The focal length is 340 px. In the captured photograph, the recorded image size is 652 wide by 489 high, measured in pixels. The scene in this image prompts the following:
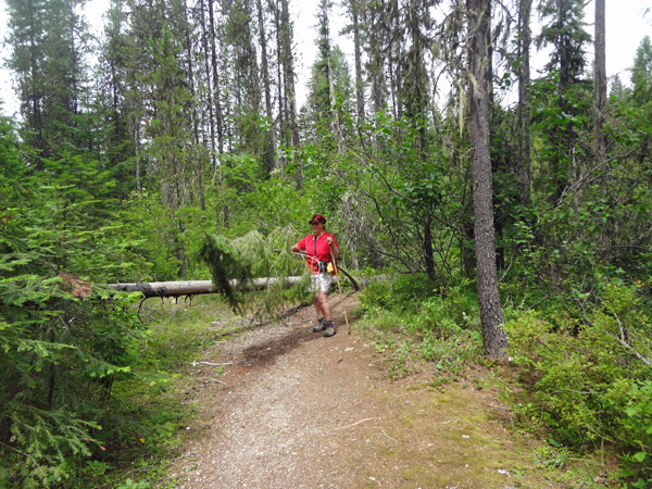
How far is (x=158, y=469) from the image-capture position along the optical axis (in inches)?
143

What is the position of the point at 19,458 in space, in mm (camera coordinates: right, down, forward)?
(-2445, 1701, 2725)

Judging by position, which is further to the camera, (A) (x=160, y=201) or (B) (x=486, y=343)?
(A) (x=160, y=201)

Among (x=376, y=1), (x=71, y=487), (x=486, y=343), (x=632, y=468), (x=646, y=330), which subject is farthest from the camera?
(x=376, y=1)

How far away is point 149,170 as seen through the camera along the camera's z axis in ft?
84.2

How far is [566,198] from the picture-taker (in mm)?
6043

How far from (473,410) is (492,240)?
240 centimetres

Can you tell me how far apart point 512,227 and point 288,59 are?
1667 cm

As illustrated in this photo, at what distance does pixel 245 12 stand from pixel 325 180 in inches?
600

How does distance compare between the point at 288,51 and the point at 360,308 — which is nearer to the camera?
the point at 360,308

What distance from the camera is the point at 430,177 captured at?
7160 mm

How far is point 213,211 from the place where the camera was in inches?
527

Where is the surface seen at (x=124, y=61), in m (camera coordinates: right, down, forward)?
(-13.05, -11.85, 22.14)

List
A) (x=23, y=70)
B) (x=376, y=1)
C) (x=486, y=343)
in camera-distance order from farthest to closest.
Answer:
(x=23, y=70)
(x=376, y=1)
(x=486, y=343)

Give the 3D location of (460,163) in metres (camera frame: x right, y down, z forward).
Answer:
(2.78, -1.67, 7.08)

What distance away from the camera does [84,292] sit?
10.2 feet

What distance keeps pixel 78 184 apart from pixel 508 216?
9.62 meters

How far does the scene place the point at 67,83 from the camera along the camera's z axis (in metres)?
25.6

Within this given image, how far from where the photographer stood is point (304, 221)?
10484mm

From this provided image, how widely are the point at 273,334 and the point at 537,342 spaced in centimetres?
549

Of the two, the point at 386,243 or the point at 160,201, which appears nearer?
the point at 386,243

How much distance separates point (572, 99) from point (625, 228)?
10.2ft

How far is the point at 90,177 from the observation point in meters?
8.30
